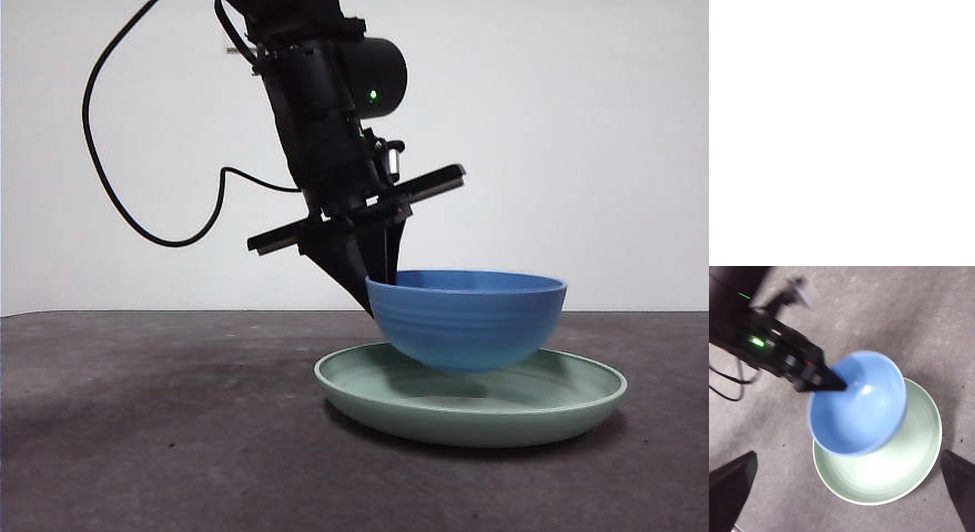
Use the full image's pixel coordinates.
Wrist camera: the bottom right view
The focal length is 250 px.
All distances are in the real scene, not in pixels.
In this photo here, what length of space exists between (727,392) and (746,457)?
569 millimetres

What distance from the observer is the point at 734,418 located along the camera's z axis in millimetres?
566

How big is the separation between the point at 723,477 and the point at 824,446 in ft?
0.731

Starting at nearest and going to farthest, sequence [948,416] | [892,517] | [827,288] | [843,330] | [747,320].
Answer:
[747,320]
[892,517]
[948,416]
[843,330]
[827,288]

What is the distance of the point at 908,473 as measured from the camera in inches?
13.11

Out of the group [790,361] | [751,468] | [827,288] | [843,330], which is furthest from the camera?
[827,288]

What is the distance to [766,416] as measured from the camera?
522mm

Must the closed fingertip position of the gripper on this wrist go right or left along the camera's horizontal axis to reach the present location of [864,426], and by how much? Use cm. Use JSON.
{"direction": "right", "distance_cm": 2.6}

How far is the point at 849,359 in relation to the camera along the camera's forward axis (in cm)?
33.6

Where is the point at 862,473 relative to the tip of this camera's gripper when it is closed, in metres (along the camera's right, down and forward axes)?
(0.025, 0.080, 0.241)

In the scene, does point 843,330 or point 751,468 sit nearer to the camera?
point 751,468

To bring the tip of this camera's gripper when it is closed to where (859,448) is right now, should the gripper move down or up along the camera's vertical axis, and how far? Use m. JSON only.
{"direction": "down", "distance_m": 0.034}

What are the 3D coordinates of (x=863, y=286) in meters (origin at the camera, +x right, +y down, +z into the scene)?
(0.051, -0.263, 0.583)

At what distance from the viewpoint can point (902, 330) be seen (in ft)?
1.524

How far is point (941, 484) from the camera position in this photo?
31.6 cm

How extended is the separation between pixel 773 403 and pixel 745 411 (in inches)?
3.06

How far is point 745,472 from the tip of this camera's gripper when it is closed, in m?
0.048

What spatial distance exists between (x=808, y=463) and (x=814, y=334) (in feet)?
0.998

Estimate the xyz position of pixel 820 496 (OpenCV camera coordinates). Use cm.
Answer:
(-3.3, 14.9, 38.3)

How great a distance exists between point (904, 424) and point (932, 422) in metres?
0.041

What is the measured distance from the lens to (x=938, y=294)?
467mm

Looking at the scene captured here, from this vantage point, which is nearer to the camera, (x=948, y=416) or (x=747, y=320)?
(x=747, y=320)

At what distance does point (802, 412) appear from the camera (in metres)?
0.481

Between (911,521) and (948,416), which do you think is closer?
(911,521)

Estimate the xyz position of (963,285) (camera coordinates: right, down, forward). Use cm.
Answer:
(22.1, -20.6, 45.0)

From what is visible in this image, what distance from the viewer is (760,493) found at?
437mm

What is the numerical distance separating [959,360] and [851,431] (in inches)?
7.99
